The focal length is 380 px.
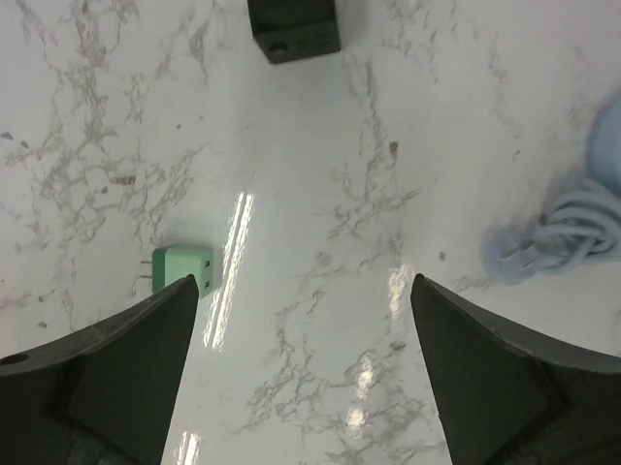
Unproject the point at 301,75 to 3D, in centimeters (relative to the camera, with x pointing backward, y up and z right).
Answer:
(-31.0, 13.0, -0.6)

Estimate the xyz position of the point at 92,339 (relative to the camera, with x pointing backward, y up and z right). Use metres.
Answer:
(-0.088, -0.025, -0.051)

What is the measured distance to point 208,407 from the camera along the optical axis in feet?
1.144

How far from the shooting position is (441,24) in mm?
292

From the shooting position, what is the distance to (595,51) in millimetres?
278

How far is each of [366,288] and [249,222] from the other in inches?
4.48

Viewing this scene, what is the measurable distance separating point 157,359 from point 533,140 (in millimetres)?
301

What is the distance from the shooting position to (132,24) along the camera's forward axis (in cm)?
32.8

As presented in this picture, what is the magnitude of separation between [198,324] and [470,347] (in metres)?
0.289

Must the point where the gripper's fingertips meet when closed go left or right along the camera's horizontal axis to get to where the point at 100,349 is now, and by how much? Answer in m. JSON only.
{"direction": "left", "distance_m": 0.044}

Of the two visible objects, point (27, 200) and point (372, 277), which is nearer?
point (372, 277)

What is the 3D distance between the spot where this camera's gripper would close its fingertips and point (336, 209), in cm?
17.3

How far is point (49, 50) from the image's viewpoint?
341 millimetres

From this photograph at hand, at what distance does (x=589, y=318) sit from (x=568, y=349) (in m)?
0.275

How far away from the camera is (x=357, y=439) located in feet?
1.084

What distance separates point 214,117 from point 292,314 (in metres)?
0.182

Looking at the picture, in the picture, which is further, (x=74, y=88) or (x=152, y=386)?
(x=74, y=88)

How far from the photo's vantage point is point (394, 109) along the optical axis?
0.302m

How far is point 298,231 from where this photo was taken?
0.322m

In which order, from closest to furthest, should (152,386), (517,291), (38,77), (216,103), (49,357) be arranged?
(49,357), (152,386), (517,291), (216,103), (38,77)

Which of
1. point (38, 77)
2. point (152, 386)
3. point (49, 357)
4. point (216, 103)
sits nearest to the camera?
point (49, 357)

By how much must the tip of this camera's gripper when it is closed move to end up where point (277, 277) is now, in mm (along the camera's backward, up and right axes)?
(-179, -17, -25)

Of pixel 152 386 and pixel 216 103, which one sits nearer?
pixel 152 386

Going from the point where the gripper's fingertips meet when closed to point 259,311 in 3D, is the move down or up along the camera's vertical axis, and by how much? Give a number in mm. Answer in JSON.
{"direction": "down", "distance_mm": 48}

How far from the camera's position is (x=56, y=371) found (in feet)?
0.223

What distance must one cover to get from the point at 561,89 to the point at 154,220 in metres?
0.348

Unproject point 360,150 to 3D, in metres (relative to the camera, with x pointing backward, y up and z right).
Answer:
(-0.309, 0.067, 0.042)
